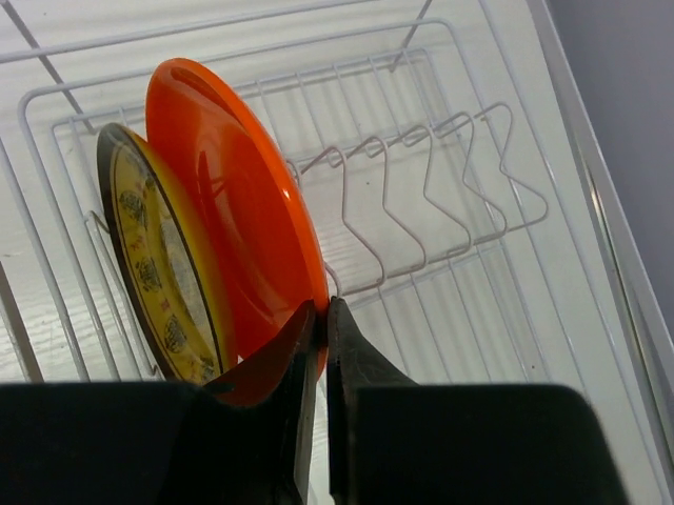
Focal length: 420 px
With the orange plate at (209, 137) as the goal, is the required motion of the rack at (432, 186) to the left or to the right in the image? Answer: left
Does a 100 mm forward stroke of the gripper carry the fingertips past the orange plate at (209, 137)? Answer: yes
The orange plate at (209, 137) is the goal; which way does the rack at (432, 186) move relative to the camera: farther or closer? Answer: closer
